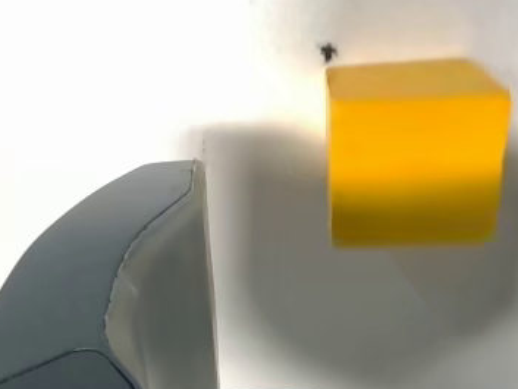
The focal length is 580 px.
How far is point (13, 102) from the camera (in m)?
0.192
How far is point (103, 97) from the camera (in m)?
0.186
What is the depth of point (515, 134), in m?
0.170
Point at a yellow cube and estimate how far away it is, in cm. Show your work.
Location: (418, 129)
Opposite edges: (329, 155), (503, 149)
Span in the image = √((503 − 329)² + (155 − 149)²) = 174 px
Actual span ≈ 3.9 cm
Depth = focal length × actual span ÷ span in the image = 580 × 3.9 ÷ 174 = 13.0 cm
